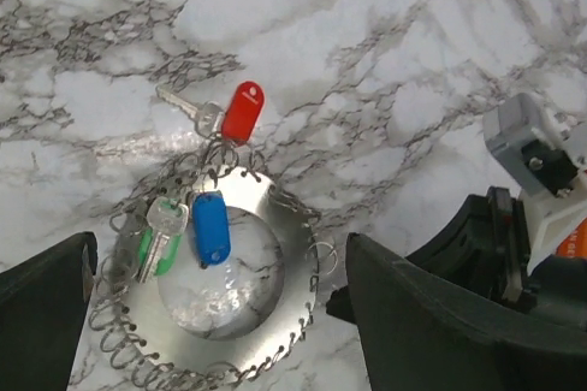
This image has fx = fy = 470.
Along its longest axis, the blue key @ (211, 229) measures 47 mm.
In reality, the blue key @ (211, 229) is 23 mm wide.
distance from the red key @ (241, 112) to the blue key @ (211, 229) is roughly 82 mm
